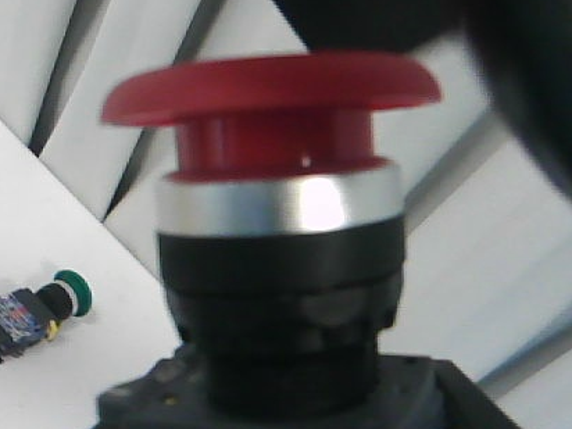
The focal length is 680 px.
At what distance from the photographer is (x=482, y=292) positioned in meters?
0.445

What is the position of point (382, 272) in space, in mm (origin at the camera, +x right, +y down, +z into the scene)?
(12, 7, 85)

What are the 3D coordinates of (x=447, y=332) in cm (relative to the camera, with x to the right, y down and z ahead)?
(11.2, 8.2, 47.0)

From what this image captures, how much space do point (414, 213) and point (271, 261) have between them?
0.415 metres

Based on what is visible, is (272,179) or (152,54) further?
(152,54)

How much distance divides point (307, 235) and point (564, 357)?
0.415 meters

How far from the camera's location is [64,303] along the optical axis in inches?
20.00

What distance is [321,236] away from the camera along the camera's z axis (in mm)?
80

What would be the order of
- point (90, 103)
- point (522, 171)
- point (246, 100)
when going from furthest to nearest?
point (90, 103), point (522, 171), point (246, 100)

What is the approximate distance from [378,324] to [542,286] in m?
0.379

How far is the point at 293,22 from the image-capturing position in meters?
0.115

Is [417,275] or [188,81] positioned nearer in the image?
[188,81]

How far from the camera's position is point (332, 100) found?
79 millimetres

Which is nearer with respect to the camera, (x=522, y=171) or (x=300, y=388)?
(x=300, y=388)

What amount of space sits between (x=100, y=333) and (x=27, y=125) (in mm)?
233

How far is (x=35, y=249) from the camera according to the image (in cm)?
57.1

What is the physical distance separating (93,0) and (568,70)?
57.2cm

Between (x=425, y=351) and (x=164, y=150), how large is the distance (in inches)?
10.96

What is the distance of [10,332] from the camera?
46.6 cm

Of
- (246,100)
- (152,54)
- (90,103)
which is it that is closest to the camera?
(246,100)

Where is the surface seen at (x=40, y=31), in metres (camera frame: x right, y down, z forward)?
(-0.209, -0.156, 0.600)

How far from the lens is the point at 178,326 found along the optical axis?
89mm

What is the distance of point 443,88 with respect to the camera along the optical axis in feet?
1.383
